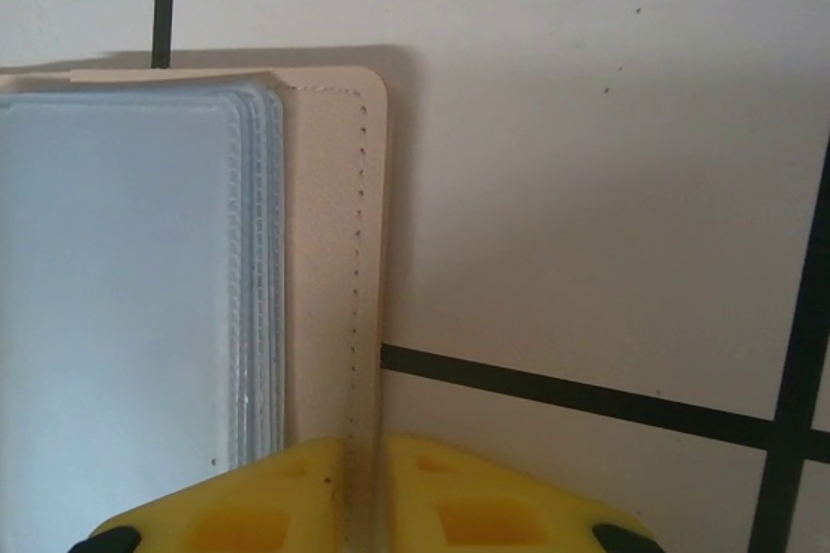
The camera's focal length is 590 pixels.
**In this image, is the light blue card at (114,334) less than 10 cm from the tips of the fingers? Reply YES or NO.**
YES.

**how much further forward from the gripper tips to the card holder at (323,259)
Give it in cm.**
Projected onto the approach axis, the distance from the fingertips to the card holder at (323,259) comes to 1.1 cm.

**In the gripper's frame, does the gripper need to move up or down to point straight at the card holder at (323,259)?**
In the gripper's own frame, the vertical direction toward the card holder at (323,259) is up.

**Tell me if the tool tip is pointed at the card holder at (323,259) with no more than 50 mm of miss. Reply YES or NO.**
YES.

